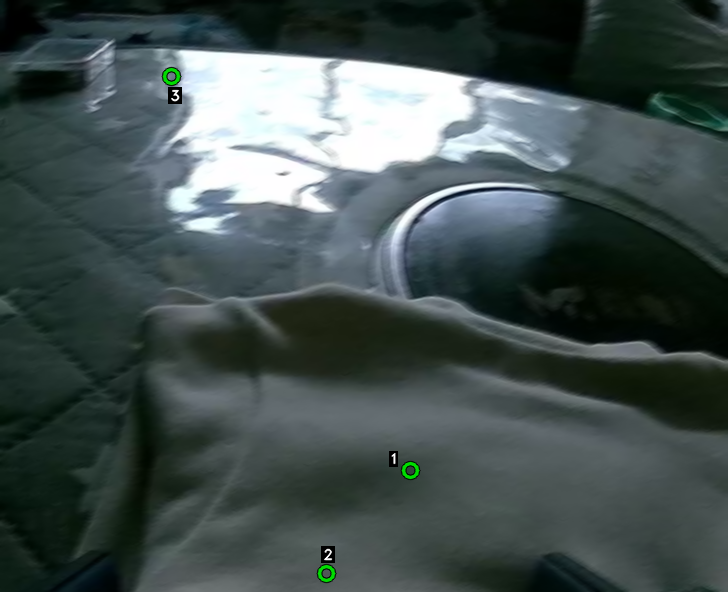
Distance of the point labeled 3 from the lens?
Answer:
Approximately 445 mm
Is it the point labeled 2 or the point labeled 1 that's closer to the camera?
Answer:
The point labeled 2
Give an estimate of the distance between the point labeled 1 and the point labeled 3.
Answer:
Approximately 383 mm
